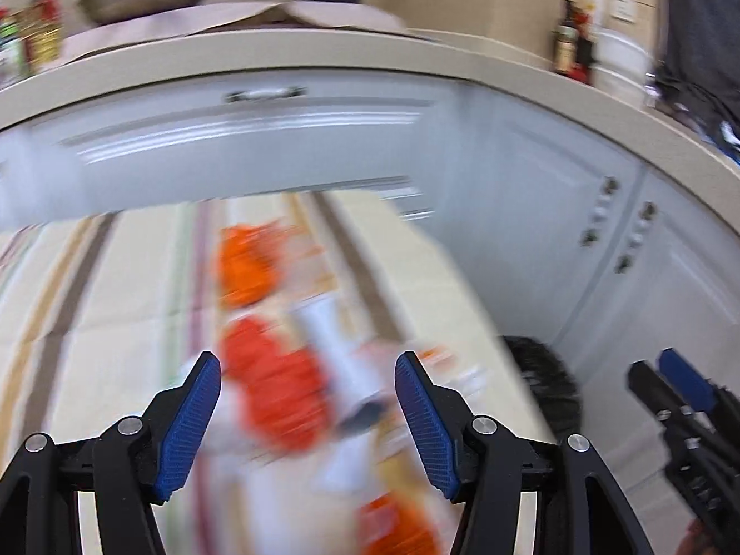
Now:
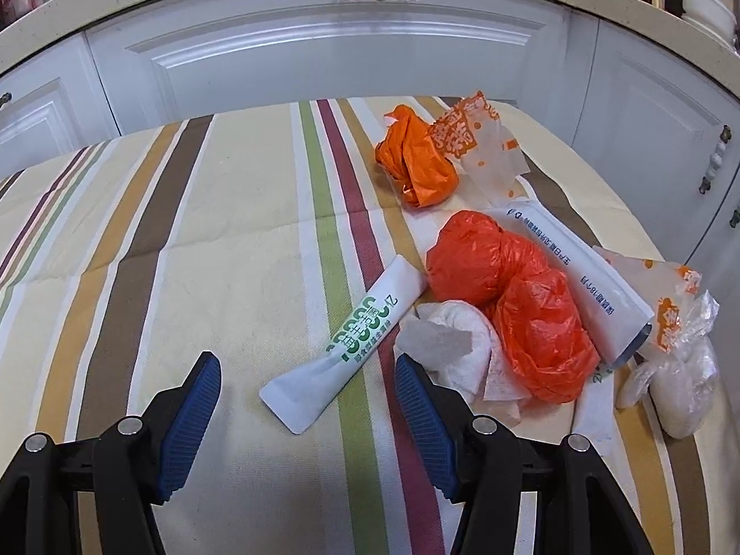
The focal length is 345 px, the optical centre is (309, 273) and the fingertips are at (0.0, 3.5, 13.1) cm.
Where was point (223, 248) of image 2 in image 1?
[109, 334]
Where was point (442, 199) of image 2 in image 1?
[259, 298]
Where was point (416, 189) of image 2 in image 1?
[236, 292]
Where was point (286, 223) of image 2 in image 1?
[151, 317]
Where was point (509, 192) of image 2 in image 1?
[317, 287]
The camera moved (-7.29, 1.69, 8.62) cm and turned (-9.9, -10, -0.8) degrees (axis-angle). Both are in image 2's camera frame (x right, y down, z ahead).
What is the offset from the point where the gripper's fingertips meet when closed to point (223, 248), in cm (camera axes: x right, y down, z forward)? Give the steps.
In image 1: (109, 334)
Lens distortion: too large to triangulate
Estimated depth ≈ 19.7 cm
Right of the camera ≈ -5.1 cm
Down from the camera ≈ -1.5 cm
Offset = (right, down, depth) − fingertips = (-5.1, -1.5, 19.7) − (0.0, 3.5, 13.1) = (-5.1, -5.0, 6.6) cm
Between the fingers? no
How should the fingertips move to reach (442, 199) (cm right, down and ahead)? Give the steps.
In image 1: (259, 298)
Lens distortion: too large to triangulate
Estimated depth ≈ 19.7 cm
Right of the camera ≈ 8.1 cm
Down from the camera ≈ -4.6 cm
Offset = (right, down, depth) − fingertips = (8.1, -4.6, 19.7) − (0.0, 3.5, 13.1) = (8.1, -8.1, 6.6) cm
Between the fingers? no
